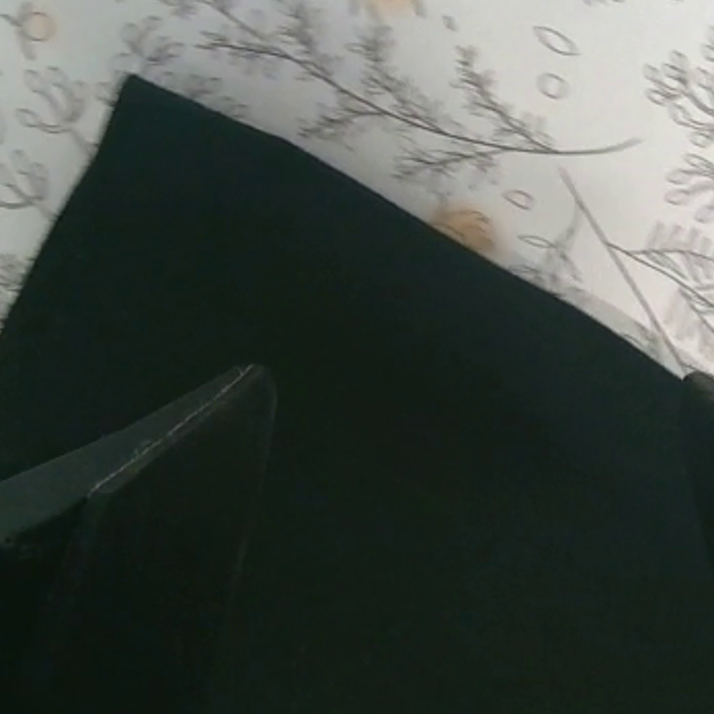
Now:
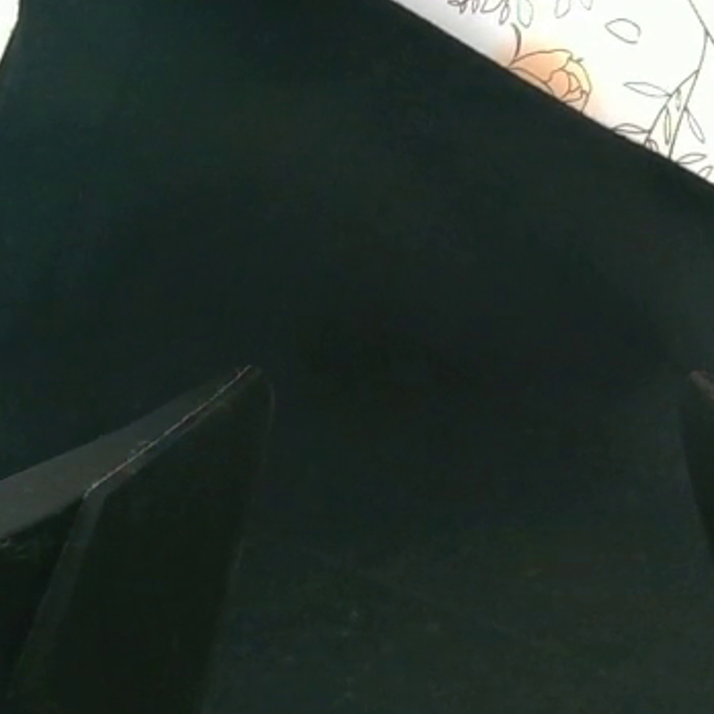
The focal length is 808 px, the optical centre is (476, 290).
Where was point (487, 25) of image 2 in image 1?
[418, 193]
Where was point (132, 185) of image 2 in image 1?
[149, 300]
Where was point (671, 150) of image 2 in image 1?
[554, 285]
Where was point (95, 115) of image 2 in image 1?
[126, 248]
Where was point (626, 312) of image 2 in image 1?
[521, 405]
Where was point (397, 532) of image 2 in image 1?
[339, 578]
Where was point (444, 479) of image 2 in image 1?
[378, 534]
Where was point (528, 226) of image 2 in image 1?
[447, 339]
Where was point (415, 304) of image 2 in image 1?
[360, 395]
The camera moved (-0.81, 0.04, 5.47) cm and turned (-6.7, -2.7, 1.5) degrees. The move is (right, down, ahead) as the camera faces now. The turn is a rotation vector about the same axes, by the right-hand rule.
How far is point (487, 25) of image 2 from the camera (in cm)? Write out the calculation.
Same point in image 1: (418, 193)
Lens distortion: small
With the camera's turn undone = (418, 193) rotated by (6.7, 2.7, -1.5) degrees = (452, 97)
Shift in y = 97 − 25 = 72 px
Pixels from centre = 97 − 290 = -193 px
Depth = (focal length × move down − pixels from centre × move ahead) / shift = (808 × 0.04 − (-193) × 5.47) / 72 = (32.32 − (-1055.71)) / 72 = 1088.03 / 72 = 15.1 cm
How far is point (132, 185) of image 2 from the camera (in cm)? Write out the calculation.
Same point in image 1: (149, 300)
Lens distortion: small
With the camera's turn undone = (149, 300) rotated by (6.7, 2.7, -1.5) degrees = (190, 214)
Shift in x = 190 − 132 = 58 px
Pixels from centre = 190 − 476 = -286 px
Depth = (focal length × move right − pixels from centre × move ahead) / shift = (808 × (-0.81) − (-286) × 5.47) / 58 = (-654.48 − (-1564.42)) / 58 = 909.94 / 58 = 15.7 cm
